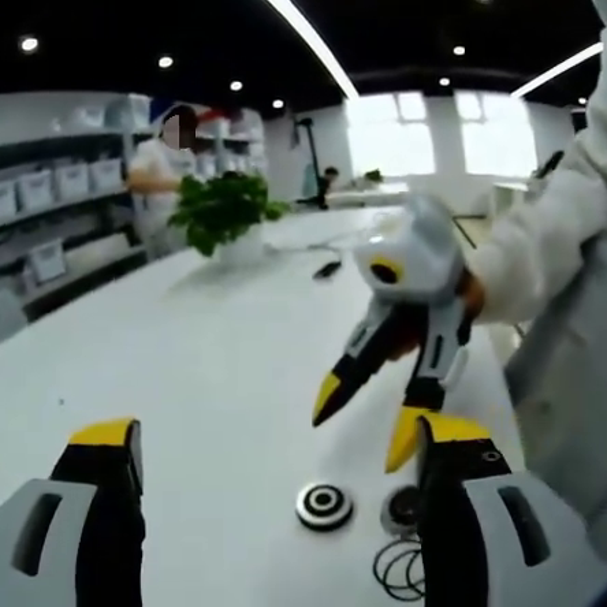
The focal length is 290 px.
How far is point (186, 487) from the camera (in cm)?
21.2
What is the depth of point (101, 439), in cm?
8.0
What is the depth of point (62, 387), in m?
0.38
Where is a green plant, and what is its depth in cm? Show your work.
Position in the image: (218, 209)
Opposite edges: (179, 226), (264, 181)
Size in the image = √((264 − 179)² + (226 − 181)²) = 96 px
True size ≈ 27.7 cm
Depth = focal length × true size / size in the image = 290 × 27.7 / 96 = 83.7 cm
